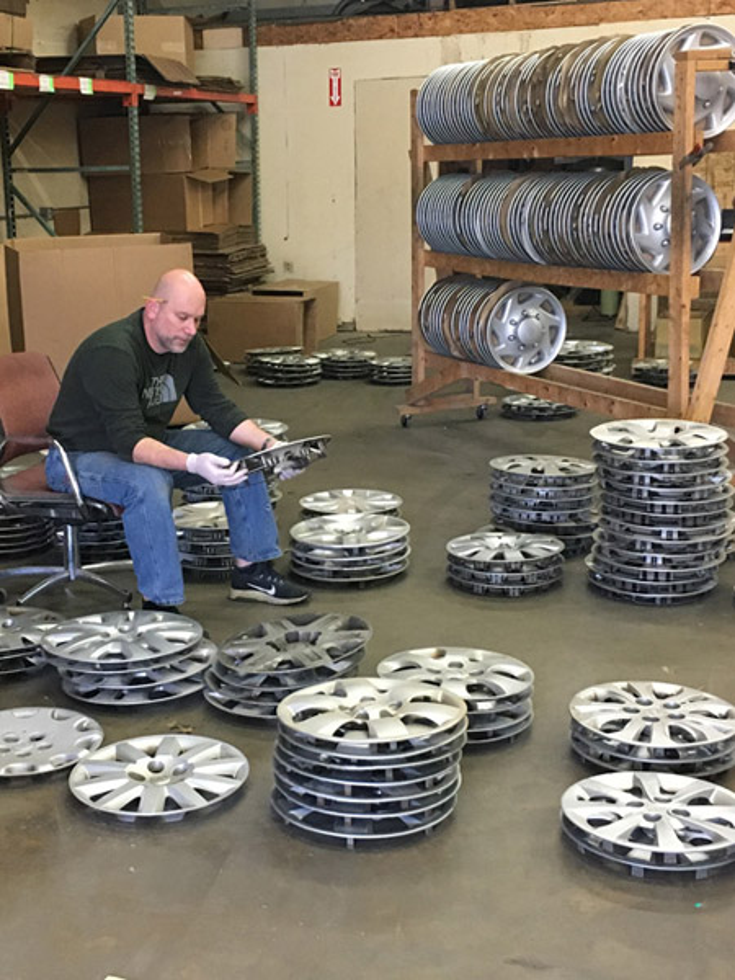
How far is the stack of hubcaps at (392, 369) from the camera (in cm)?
1018.8
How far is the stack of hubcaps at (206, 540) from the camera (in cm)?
557.0
